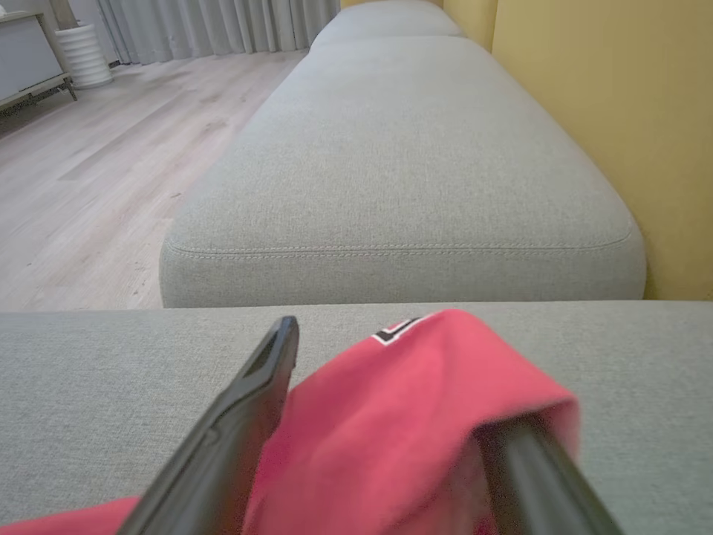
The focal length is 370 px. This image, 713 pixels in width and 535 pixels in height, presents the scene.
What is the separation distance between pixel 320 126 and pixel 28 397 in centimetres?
46.9

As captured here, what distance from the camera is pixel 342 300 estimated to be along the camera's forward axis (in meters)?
0.388

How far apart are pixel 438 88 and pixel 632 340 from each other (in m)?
0.581

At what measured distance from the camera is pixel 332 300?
39.0 centimetres

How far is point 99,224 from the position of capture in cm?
113.8

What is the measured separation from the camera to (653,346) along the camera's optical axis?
0.727ft

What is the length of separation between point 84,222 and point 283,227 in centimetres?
107.6

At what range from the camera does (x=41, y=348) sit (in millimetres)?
250

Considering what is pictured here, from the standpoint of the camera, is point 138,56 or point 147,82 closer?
point 147,82

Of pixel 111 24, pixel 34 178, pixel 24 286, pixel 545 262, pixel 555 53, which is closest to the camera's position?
pixel 545 262

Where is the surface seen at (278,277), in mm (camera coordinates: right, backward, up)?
(-82, -393, -11)

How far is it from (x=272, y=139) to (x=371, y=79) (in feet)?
0.963

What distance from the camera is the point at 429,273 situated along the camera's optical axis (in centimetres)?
37.7

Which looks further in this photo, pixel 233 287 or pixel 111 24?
pixel 111 24

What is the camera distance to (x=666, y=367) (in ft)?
0.679

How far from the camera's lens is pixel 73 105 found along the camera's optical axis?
2309 mm

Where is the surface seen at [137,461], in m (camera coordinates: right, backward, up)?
(-0.108, -0.173, -0.095)

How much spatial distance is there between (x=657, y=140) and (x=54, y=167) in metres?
1.954

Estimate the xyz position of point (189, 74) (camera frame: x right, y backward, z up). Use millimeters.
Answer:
(-1170, -2674, 1345)

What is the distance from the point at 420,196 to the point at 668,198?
0.866ft

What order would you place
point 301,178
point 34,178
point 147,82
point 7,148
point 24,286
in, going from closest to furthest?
point 301,178 < point 24,286 < point 34,178 < point 7,148 < point 147,82

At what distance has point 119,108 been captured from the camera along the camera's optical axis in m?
2.131

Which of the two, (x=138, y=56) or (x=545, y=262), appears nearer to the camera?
(x=545, y=262)
